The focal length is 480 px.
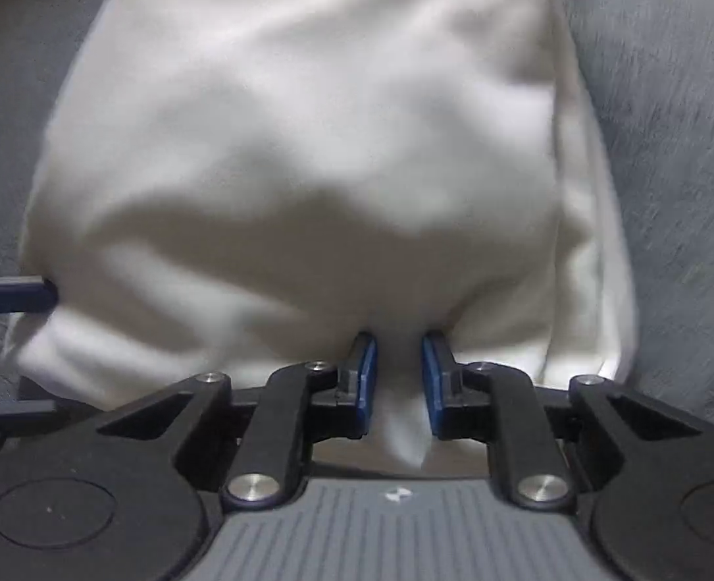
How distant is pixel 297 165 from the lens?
0.152 metres

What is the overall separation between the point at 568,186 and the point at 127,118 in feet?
0.558

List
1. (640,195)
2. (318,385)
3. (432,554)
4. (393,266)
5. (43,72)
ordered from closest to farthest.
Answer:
1. (432,554)
2. (318,385)
3. (393,266)
4. (640,195)
5. (43,72)

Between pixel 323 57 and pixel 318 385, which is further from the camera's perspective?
pixel 323 57

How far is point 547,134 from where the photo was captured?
0.151m

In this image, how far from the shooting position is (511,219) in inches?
5.73

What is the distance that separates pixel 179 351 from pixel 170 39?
13.4 cm

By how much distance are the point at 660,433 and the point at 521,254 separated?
8.4 cm

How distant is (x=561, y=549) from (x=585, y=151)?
0.150 meters

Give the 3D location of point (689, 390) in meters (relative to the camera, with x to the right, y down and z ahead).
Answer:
(0.120, 0.041, 0.149)

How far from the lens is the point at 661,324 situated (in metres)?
0.158

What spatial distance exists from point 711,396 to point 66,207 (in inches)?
10.28

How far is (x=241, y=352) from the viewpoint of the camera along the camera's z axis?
0.480 ft

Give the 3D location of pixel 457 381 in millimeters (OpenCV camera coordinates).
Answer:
(21, 19, 102)

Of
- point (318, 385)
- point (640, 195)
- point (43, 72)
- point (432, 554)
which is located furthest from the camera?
point (43, 72)

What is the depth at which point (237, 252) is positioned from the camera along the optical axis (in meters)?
0.151

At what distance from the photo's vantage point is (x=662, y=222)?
0.551ft

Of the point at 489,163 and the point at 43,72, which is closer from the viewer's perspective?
the point at 489,163

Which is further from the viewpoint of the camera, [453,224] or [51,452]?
[453,224]

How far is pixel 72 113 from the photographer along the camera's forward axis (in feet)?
0.606

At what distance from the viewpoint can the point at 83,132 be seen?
0.180 m

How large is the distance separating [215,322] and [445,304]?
0.069 m

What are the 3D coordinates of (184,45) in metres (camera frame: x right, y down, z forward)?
(-0.075, -0.100, 0.181)
